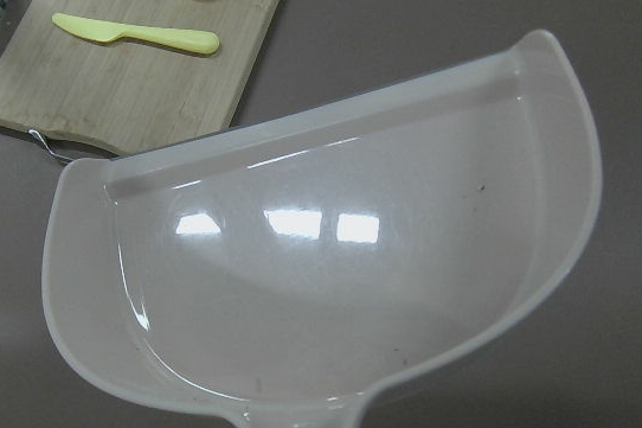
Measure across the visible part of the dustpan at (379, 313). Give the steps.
Actual span ≈ 16.1 cm
Edges: (106, 392), (576, 258)
Apparent span = sqrt((576 - 106)^2 + (392 - 258)^2) = 489 px
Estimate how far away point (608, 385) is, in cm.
41.0
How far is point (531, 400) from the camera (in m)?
0.412
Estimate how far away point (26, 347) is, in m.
0.461
